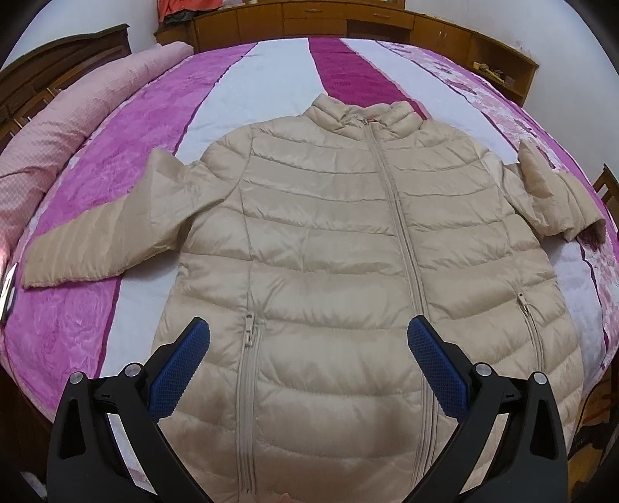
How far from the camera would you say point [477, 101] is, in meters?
Maybe 0.446 m.
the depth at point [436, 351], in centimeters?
I'd say 7.8 cm.
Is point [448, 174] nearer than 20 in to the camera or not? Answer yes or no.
yes
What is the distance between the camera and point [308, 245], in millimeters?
Around 207 mm.
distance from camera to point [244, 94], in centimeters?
43.7 cm or so.
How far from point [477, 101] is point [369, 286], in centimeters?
Approximately 68.6 cm.
